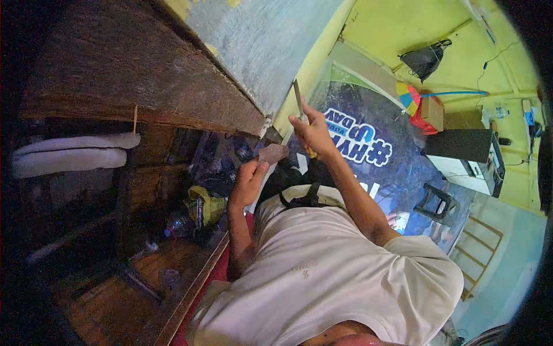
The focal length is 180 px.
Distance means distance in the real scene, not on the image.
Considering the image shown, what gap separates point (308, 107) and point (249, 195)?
24.1 cm

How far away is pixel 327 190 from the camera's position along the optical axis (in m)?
0.52

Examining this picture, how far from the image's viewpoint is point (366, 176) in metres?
1.57

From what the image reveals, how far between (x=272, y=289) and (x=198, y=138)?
1.49 m

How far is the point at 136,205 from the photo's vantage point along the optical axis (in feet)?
3.84

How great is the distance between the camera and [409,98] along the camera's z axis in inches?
55.28

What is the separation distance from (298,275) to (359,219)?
0.25 metres

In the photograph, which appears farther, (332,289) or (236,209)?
(236,209)

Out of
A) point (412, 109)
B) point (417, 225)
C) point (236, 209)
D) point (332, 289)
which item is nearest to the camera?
point (332, 289)

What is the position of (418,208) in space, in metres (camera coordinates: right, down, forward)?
(1.632, 0.437, 1.635)

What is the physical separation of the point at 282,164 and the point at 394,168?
1.15m

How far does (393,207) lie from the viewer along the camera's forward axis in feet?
5.41

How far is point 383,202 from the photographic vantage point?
5.514 feet

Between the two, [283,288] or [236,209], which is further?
[236,209]

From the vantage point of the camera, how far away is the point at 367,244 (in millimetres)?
242

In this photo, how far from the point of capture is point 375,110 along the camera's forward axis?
4.851ft

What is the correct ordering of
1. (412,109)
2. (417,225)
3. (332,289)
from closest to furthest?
(332,289) < (412,109) < (417,225)

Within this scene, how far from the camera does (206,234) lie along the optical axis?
4.164ft

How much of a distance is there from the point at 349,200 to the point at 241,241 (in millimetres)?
278

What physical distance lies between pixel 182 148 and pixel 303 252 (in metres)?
1.43

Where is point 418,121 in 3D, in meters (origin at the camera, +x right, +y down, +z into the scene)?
(1.450, -0.533, 1.424)

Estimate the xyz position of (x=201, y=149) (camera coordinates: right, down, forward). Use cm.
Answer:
(-70.5, -18.9, 141.4)
